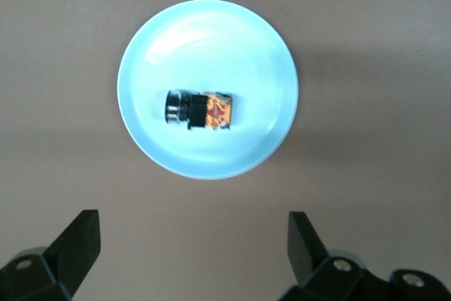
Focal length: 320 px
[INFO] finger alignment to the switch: right by 0.004 m, up by 0.044 m
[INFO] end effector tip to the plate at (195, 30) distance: 0.217 m
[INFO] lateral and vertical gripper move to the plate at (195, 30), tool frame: left by 0.009 m, up by 0.127 m
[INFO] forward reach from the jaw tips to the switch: 0.161 m
